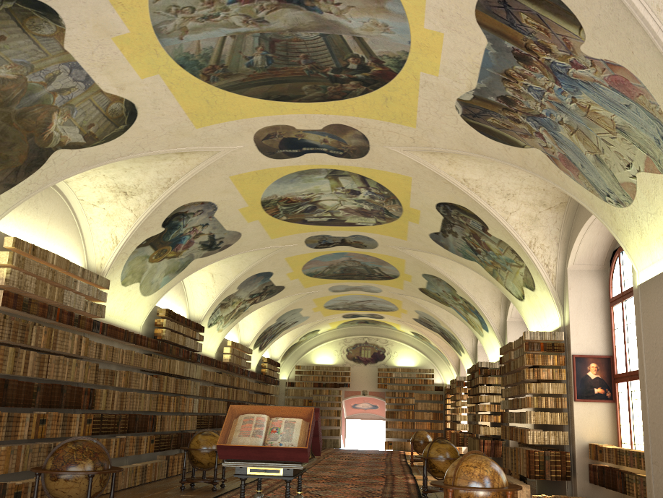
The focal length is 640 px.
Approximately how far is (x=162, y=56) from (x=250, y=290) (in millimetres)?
15116

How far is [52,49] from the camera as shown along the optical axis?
365 inches

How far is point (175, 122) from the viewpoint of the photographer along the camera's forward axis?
478 inches

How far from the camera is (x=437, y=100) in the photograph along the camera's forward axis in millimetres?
10848

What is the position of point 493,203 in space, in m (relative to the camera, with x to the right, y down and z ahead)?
(3.55, -1.00, 14.00)

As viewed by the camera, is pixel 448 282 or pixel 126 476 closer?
pixel 126 476

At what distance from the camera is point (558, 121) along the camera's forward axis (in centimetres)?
939

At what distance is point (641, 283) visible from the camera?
9.67m

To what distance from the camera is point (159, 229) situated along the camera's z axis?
1599 centimetres

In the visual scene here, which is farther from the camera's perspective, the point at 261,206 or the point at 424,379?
the point at 424,379

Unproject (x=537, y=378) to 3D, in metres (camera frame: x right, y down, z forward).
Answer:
(4.48, 2.81, 13.73)

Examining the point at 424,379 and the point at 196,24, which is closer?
the point at 196,24

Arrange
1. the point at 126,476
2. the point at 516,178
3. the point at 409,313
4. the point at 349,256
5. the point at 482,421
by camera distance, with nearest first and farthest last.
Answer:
the point at 516,178
the point at 126,476
the point at 482,421
the point at 349,256
the point at 409,313

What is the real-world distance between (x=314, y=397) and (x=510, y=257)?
82.3 feet

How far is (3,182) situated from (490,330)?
16.7 metres

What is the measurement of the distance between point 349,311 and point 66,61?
2659cm

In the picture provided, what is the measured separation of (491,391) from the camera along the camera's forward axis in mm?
21282

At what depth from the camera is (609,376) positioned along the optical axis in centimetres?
1357

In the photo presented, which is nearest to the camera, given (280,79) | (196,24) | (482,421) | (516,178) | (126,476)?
(196,24)

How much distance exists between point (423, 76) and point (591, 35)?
3211 millimetres

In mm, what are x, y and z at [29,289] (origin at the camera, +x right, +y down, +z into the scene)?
(-5572, 751, 11955)

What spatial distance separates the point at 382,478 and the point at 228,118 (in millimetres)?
12572

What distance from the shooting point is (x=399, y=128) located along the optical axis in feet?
40.5
